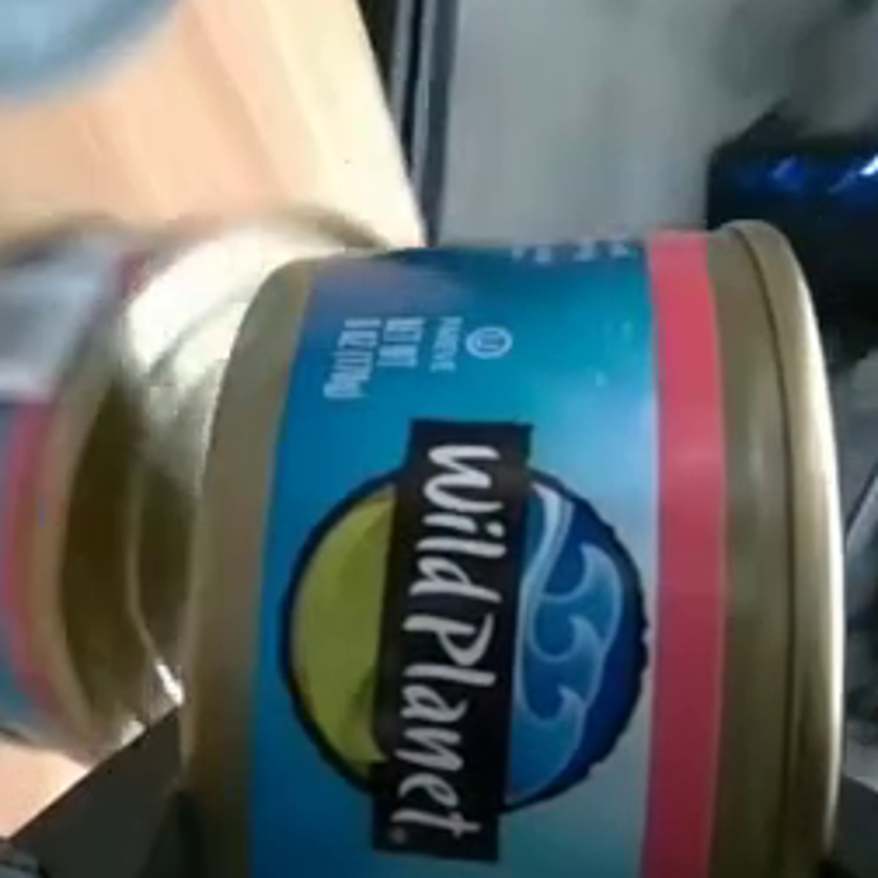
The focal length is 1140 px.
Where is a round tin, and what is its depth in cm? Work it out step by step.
Pixel: (510, 702)
Edge pixels: (186, 681), (837, 681)
Span in the image = 837 − 186 = 651 px
Actual span ≈ 4.7 cm
Depth = focal length × actual span / span in the image = 1140 × 4.7 / 651 = 8.2 cm
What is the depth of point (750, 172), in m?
2.571
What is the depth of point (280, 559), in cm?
8.5
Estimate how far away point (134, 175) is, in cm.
23.3
